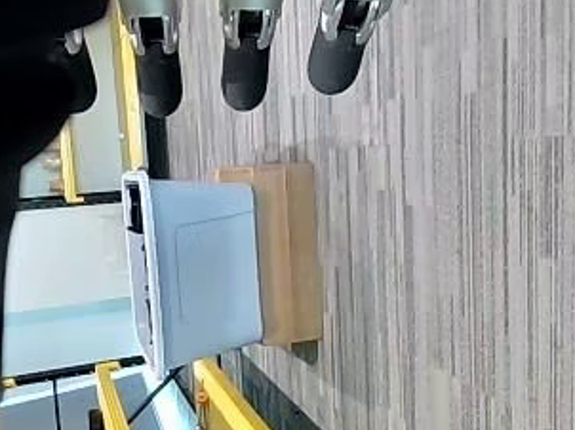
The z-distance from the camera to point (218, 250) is 111.7 cm.
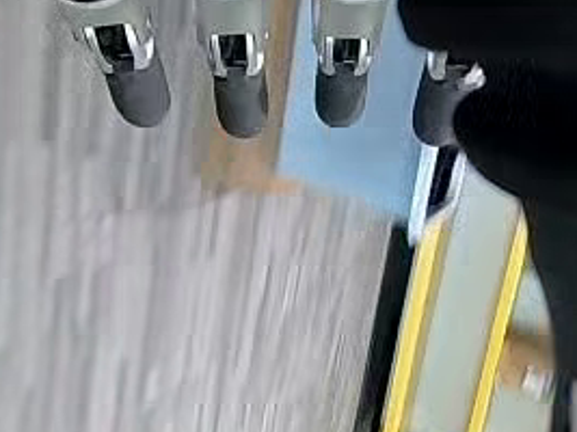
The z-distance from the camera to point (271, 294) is 133.1 cm.
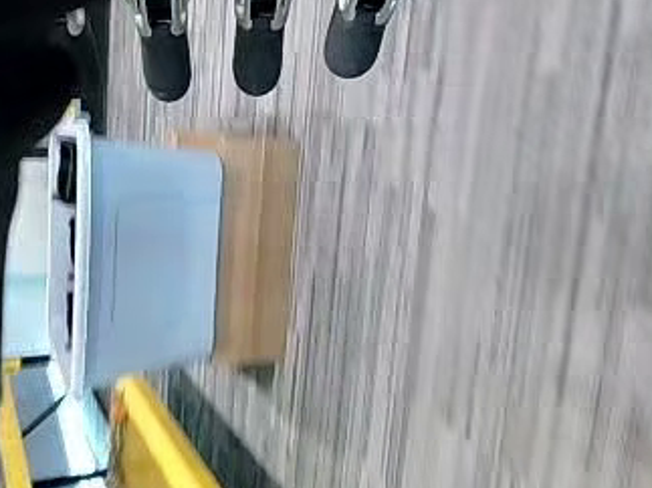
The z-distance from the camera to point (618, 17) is 57.3 cm.
